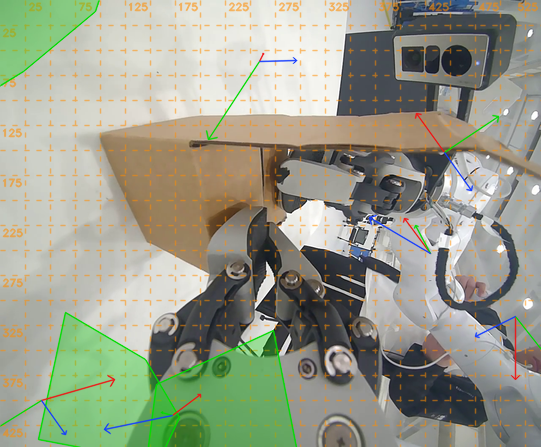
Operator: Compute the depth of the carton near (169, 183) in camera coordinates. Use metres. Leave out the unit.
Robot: 0.102
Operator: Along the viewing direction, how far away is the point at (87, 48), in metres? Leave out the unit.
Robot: 0.096
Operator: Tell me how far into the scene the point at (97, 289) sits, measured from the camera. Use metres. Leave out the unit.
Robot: 0.133
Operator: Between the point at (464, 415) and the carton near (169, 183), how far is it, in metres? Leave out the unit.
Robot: 1.031
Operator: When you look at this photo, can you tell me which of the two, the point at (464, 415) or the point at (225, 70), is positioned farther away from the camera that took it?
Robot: point at (464, 415)
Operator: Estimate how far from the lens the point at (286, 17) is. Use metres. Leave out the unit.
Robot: 0.224
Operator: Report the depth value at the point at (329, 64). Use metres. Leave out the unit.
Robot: 0.360
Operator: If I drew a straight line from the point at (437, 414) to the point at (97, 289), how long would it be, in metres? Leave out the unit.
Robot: 1.006
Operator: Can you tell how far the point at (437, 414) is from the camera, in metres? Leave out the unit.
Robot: 0.585
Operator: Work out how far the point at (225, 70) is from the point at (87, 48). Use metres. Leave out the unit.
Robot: 0.110
